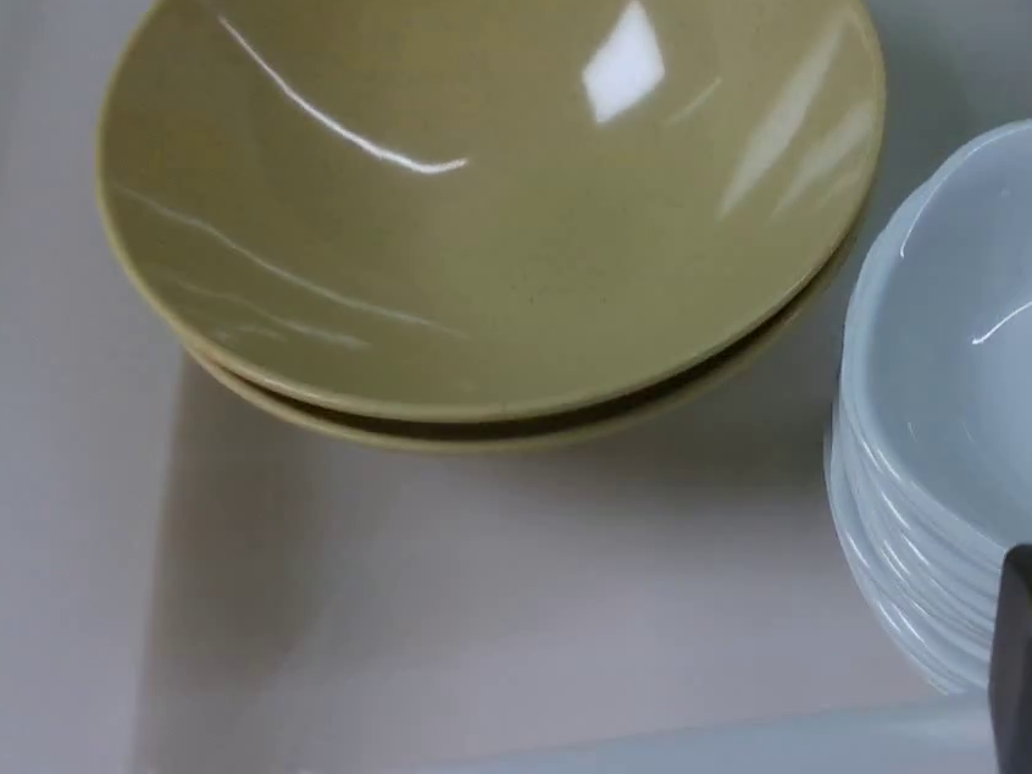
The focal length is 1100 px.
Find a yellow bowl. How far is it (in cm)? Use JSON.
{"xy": [493, 125], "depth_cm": 40.2}
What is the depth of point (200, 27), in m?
0.35
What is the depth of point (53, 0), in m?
0.35
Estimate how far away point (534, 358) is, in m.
0.34
